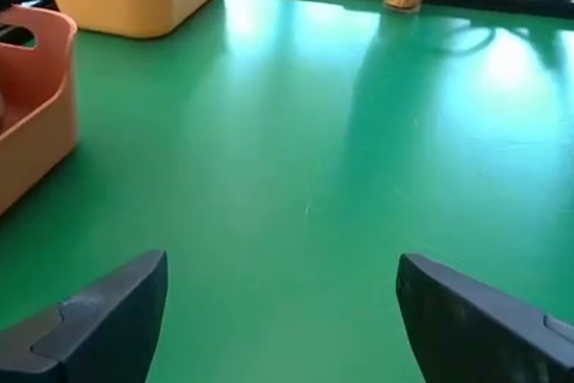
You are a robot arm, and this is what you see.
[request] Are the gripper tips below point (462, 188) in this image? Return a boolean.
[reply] True
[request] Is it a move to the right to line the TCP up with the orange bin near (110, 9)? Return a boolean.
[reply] False
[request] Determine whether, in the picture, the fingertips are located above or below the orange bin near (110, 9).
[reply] Below
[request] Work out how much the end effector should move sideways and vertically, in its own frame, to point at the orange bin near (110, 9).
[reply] Left by 5.2 inches and up by 2.8 inches
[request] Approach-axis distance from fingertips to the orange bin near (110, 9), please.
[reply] 13.9 inches
